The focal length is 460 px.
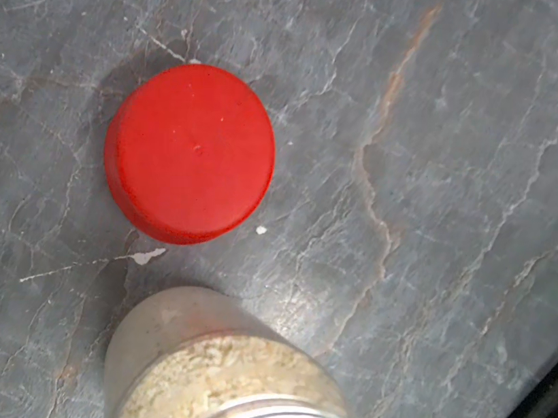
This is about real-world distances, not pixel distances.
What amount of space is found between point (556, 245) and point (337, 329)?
0.394 ft

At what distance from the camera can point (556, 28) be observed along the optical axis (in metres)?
0.28

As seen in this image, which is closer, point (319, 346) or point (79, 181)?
point (79, 181)

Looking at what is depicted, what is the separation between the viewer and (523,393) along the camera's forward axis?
0.902 feet

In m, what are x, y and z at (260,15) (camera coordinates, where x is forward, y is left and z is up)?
(0.220, 0.011, 0.082)

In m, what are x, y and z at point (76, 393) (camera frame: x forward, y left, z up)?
(0.190, 0.092, -0.080)

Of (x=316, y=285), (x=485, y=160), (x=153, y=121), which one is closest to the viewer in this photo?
(x=153, y=121)

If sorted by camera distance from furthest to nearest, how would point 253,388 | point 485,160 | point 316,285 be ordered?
point 485,160 > point 316,285 > point 253,388

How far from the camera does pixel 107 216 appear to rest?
0.20 meters

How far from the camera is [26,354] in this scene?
181mm

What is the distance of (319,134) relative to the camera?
0.760 ft

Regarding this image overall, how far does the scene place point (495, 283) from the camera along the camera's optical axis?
0.876ft

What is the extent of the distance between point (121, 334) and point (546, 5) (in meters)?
0.25

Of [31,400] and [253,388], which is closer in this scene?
[253,388]

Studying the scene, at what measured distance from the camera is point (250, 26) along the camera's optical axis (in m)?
0.22

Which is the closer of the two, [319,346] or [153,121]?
[153,121]

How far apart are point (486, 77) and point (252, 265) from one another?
0.466 ft

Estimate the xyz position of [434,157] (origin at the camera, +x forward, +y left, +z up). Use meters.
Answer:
(0.253, -0.069, 0.022)

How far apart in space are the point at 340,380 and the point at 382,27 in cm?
15.9

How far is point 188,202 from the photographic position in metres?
0.18

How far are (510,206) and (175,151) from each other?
0.575 feet

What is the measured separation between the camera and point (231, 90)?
185 millimetres

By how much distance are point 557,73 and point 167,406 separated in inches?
9.92
